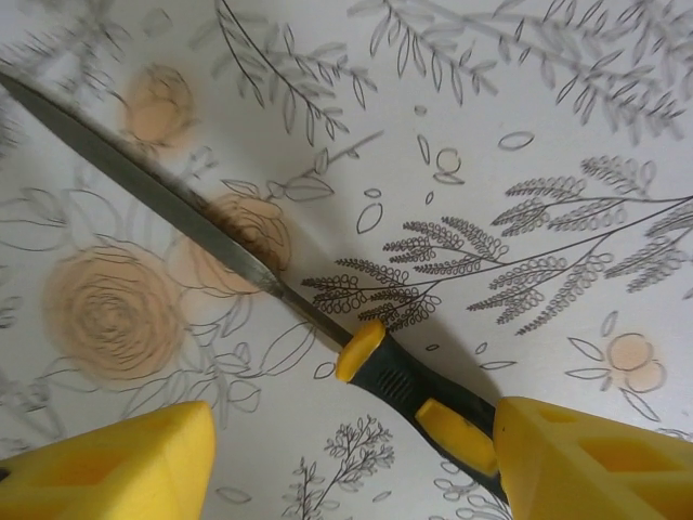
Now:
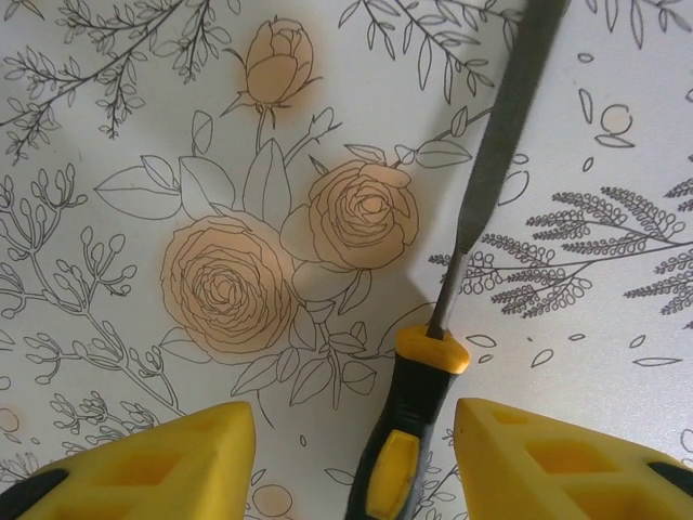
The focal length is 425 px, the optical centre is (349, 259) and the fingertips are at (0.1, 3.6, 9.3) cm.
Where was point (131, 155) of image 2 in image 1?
[15, 188]
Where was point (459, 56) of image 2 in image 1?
[318, 106]
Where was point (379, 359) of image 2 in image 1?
[262, 377]
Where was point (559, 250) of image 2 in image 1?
[412, 272]
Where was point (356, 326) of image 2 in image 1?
[239, 347]
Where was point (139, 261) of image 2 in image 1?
[24, 292]
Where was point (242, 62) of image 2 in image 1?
[125, 104]
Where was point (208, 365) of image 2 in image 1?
[95, 394]
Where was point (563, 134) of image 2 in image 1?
[408, 173]
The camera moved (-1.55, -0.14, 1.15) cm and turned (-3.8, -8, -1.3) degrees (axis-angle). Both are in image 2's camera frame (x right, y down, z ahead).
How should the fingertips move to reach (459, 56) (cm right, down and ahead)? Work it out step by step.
In image 1: (318, 106)
Lens distortion: small
Without the rotation = (318, 106) rotated by (3.8, 8, 1.3) degrees = (381, 73)
Parallax in x = 381 - 459 = -78 px
Pixels from centre = 381 - 349 = 32 px
Depth = (focal length × move right - pixels from centre × move ahead) / parallax = (425 × (-1.55) - 32 × 1.15) / (-78) = (-658.75 - 36.8) / (-78) = -695.55 / (-78) = 8.9 cm
Right of the camera = (x - centre x) × depth / focal length = (459 - 349) × 8.9 / 425 = 2.3 cm
Down from the camera = (y - centre y) × depth / focal length = (56 - 259) × 8.9 / 425 = -4.3 cm
From the fingertips = (right, down, depth) - fingertips = (2.3, -4.3, 8.9) - (0.1, 3.6, 9.3) = (2.2, -7.9, -0.4) cm
Is that point where the fingertips would close? no
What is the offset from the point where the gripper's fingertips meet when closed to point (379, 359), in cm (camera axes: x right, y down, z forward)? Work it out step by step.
In image 1: (262, 377)
Lens distortion: small
Without the rotation = (262, 377) rotated by (3.8, 8, 1.3) degrees = (321, 344)
Parallax in x = 321 - 379 = -58 px
Pixels from centre = 321 - 349 = -28 px
Depth = (focal length × move right - pixels from centre × move ahead) / parallax = (425 × (-1.55) - (-28) × 1.15) / (-58) = (-658.75 - (-32.2)) / (-58) = -626.55 / (-58) = 10.8 cm
Right of the camera = (x - centre x) × depth / focal length = (379 - 349) × 10.8 / 425 = 0.8 cm
Down from the camera = (y - centre y) × depth / focal length = (359 - 259) × 10.8 / 425 = 2.5 cm
From the fingertips = (right, down, depth) - fingertips = (0.8, 2.5, 10.8) - (0.1, 3.6, 9.3) = (0.7, -1.1, 1.5) cm
Is that point where the fingertips would close? no
